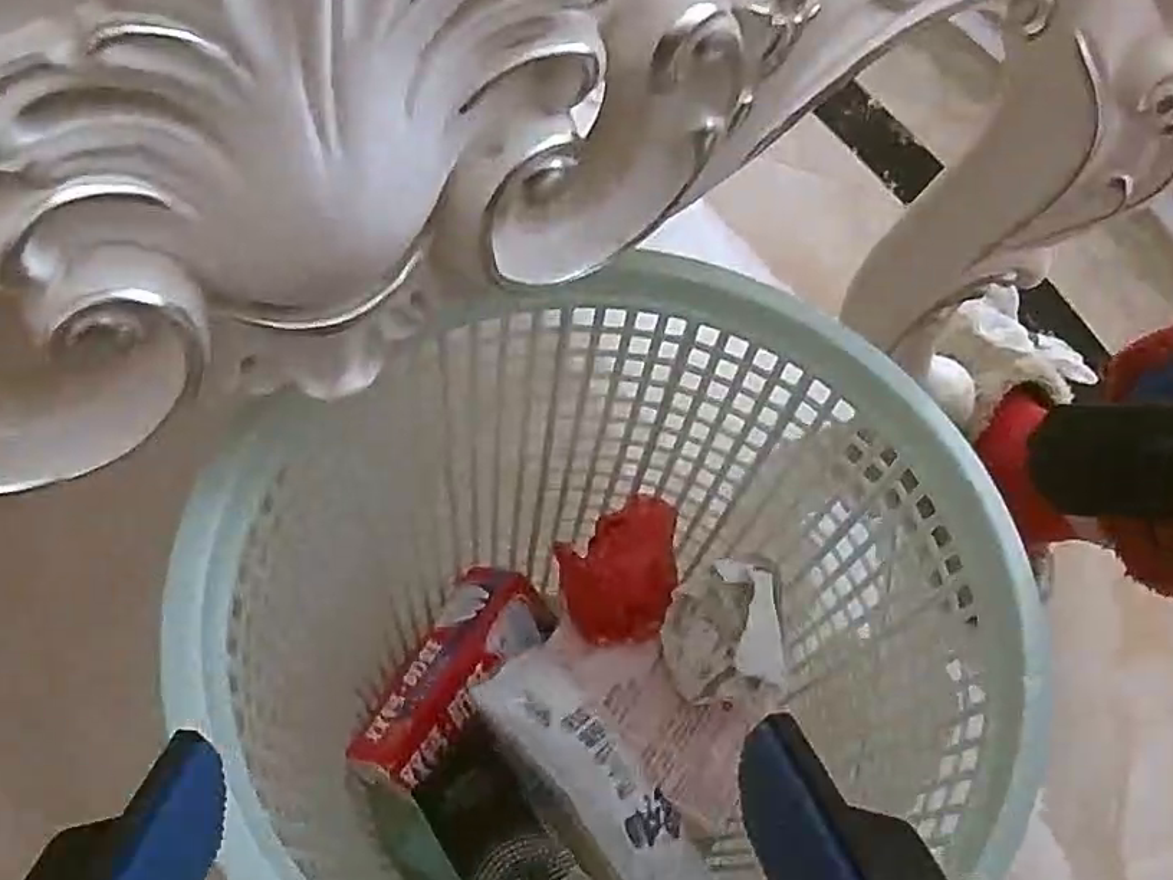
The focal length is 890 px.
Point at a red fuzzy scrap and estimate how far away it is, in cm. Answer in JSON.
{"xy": [624, 571], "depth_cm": 35.5}
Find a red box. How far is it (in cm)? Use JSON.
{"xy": [437, 683], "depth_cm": 36.2}
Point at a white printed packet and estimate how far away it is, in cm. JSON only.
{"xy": [597, 770], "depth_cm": 31.5}
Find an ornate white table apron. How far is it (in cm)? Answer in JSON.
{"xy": [266, 95], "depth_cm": 12.3}
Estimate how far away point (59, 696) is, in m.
0.42
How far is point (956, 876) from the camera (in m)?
0.20
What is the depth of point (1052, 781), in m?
0.44
